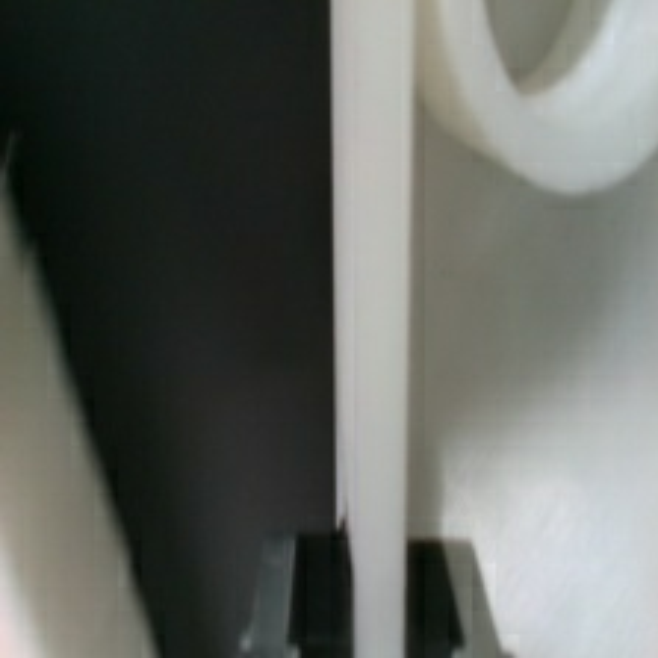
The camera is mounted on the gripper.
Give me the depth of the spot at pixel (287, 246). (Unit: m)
Maybe 0.118 meters.
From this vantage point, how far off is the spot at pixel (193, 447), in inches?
Estimated at 5.1 inches.
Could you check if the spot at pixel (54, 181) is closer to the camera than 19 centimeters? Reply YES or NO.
YES
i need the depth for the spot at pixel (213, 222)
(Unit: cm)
The camera is 11.7 centimeters from the spot at pixel (213, 222).
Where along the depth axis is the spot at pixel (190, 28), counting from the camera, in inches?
Roughly 4.3 inches from the viewpoint.
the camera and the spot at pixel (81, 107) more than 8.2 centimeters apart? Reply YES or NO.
YES
